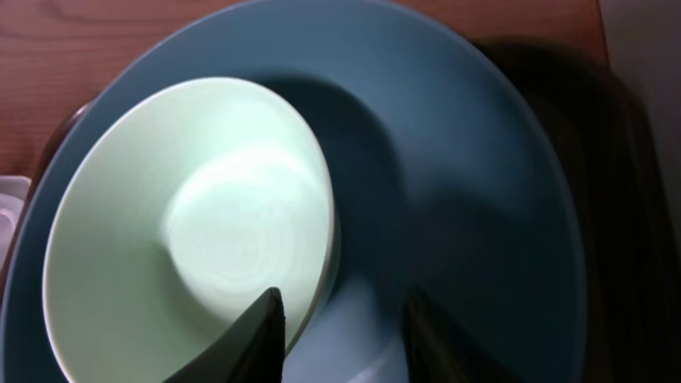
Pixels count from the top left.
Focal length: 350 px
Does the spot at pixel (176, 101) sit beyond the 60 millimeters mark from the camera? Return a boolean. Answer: True
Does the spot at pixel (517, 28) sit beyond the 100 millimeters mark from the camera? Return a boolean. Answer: True
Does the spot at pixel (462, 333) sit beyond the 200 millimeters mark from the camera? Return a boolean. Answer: False
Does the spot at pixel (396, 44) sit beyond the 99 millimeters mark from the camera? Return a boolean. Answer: True
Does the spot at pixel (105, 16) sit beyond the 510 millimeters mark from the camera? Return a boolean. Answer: False
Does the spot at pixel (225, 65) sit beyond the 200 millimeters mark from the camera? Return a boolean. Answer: False
